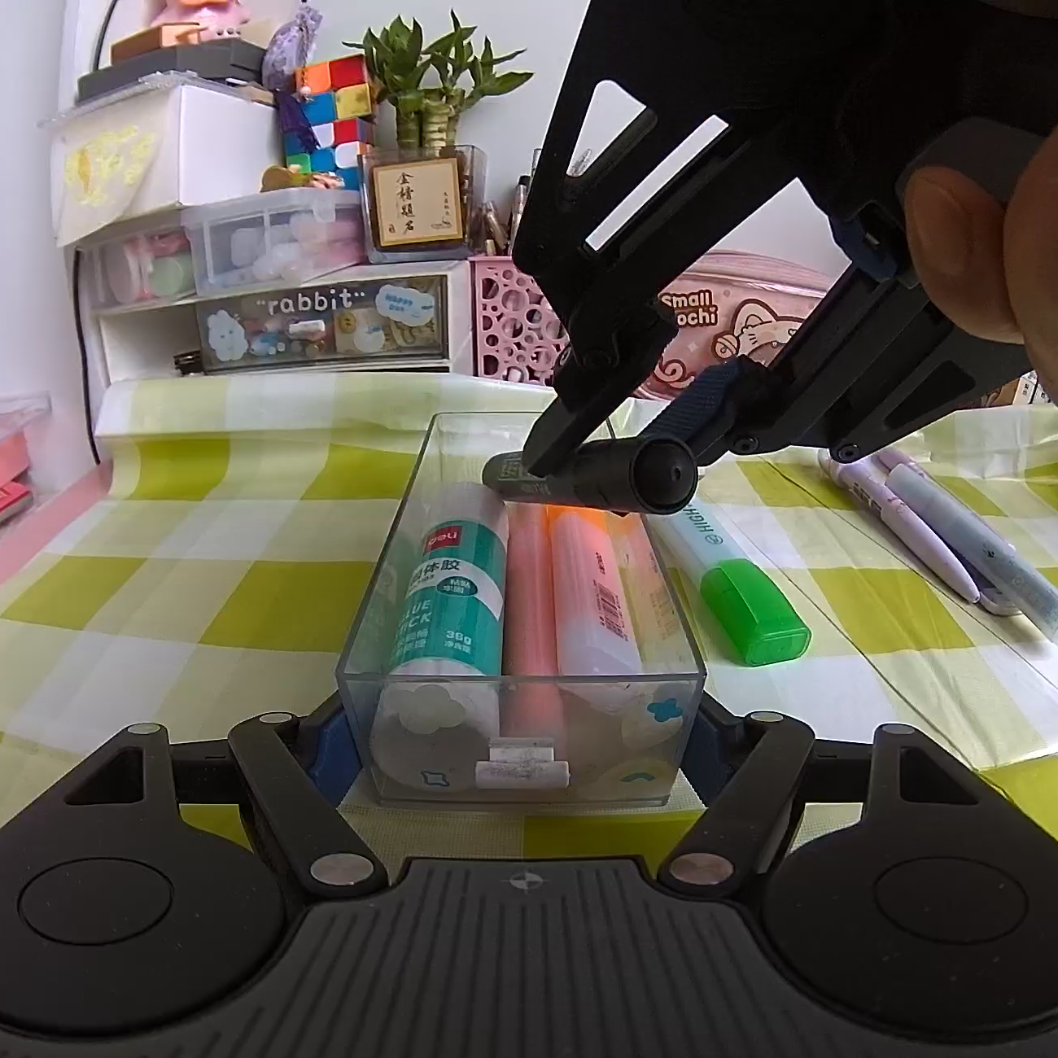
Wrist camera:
[request] How wide is the glue stick at (x=434, y=729) from the gripper's point of view (mm)? A rough figure will do. Answer in a sentence.
[reply] A gripper closing on the glue stick at (x=434, y=729) needs an opening of about 27 mm.
[request] Can you see whether the glue stick at (x=434, y=729) or the pink pen at (x=859, y=479) is farther from the camera? Answer in a sentence.
[reply] Checking the glue stick at (x=434, y=729) against the pink pen at (x=859, y=479), the farther from the camera turns out to be the pink pen.
